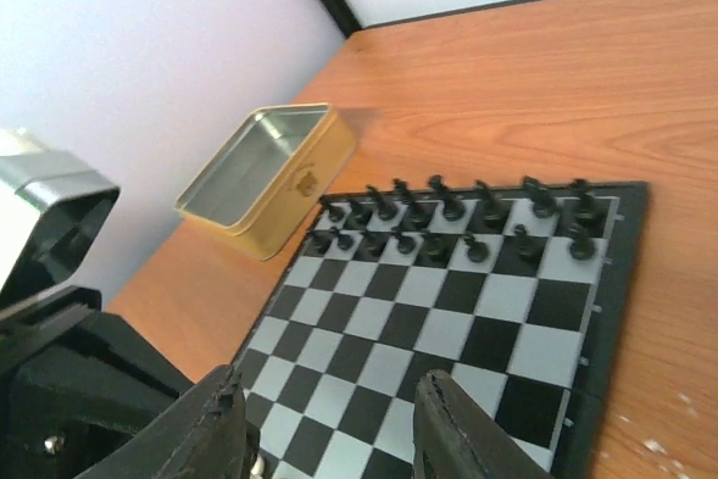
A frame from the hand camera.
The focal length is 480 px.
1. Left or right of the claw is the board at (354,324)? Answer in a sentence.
That's right.
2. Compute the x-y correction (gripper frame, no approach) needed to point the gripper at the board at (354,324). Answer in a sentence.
Go 0.015 m to the right and 0.156 m down.
